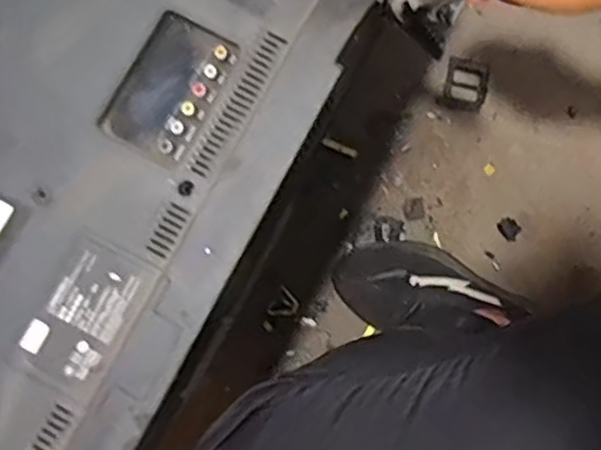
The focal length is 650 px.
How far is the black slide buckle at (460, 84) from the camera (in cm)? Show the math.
Edges: (470, 60), (455, 111)
Real span ≈ 6.5 cm
Apparent span = √((470 - 455)² + (111 - 60)²) = 53 px
Distance = focal length × real span / apparent span = 650 × 6.5 / 53 = 79.7 cm
